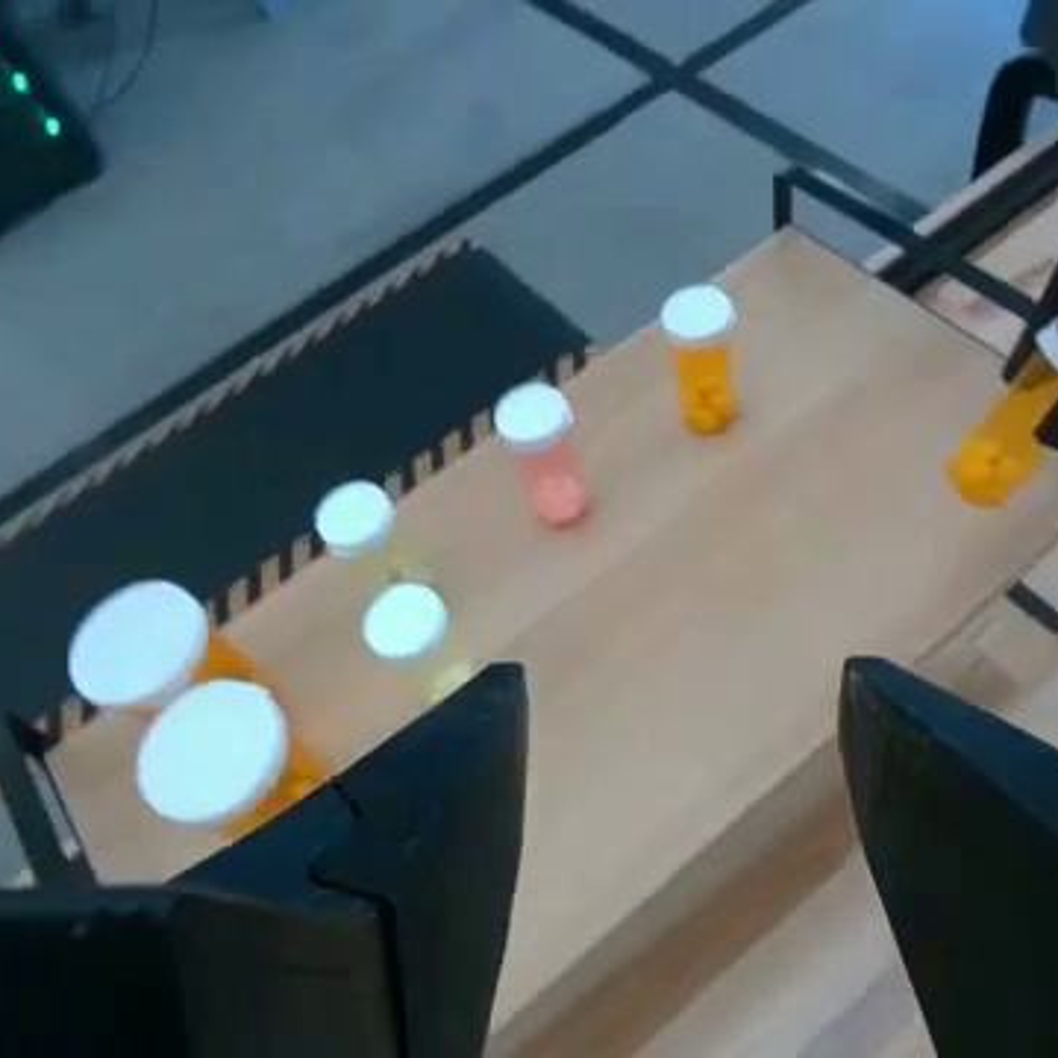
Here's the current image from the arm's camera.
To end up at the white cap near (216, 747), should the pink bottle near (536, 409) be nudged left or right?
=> left
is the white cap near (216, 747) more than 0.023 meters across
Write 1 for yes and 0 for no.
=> 1
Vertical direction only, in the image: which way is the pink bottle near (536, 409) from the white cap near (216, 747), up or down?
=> up
